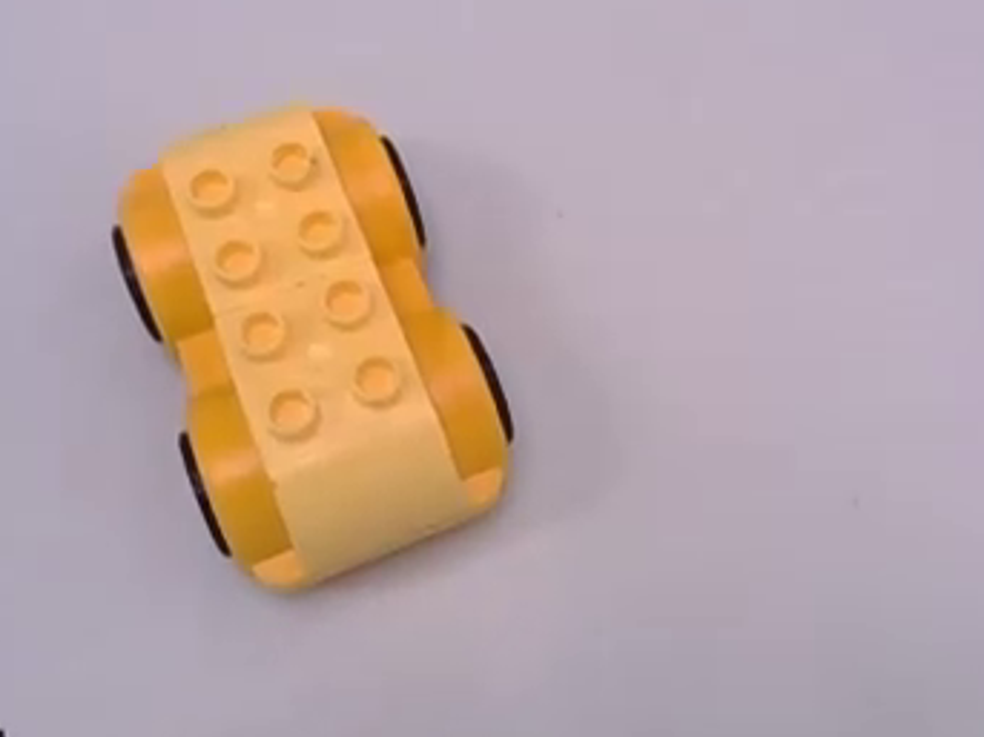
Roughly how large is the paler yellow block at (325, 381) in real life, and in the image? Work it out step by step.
Physical size ≈ 8.8 cm
Opposite edges: (227, 127), (391, 553)
Size in the image = √((391 − 227)² + (553 − 127)²) = 456 px
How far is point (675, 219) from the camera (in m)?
0.26
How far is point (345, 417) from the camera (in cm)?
19.8
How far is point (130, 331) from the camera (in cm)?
24.4
